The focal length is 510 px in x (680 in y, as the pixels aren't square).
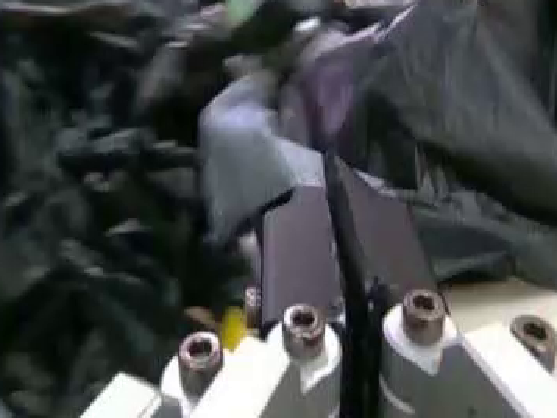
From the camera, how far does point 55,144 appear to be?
2.582 ft

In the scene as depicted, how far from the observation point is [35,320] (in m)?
0.733

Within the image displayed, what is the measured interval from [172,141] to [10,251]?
10.43 inches

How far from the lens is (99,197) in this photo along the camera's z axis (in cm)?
76.7

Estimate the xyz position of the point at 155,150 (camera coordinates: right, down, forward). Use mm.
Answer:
(-189, -67, 768)

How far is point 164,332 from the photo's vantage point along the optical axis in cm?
77.1

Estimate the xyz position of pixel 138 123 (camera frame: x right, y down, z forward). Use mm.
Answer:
(-219, -99, 780)

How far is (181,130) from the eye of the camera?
31.29 inches

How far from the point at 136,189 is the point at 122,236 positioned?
0.059 metres

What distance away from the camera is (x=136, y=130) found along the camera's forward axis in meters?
0.773

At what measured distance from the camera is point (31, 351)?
0.716 meters

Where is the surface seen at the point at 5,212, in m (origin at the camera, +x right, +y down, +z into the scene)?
(-0.412, 0.004, 0.755)

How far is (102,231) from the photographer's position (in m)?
0.774

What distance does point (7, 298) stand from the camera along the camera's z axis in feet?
2.343
